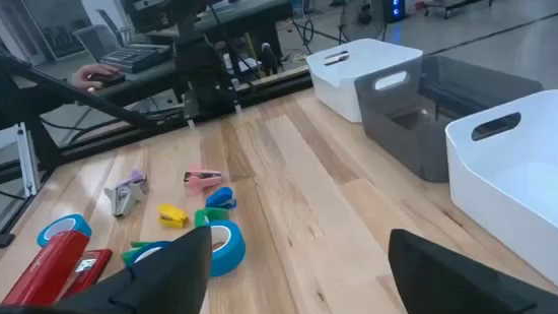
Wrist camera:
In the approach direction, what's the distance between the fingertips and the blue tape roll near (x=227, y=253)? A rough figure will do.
0.19 m
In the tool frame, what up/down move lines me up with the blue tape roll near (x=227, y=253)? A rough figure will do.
down 0.13 m
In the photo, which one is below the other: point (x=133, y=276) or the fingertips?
point (x=133, y=276)
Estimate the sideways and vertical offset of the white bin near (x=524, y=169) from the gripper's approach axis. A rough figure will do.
right 0.27 m and down 0.05 m
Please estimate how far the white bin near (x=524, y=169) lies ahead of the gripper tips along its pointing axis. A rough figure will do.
0.25 m
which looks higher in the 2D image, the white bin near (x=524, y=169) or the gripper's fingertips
the white bin near (x=524, y=169)
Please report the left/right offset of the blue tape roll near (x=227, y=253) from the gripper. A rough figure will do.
left 0.05 m
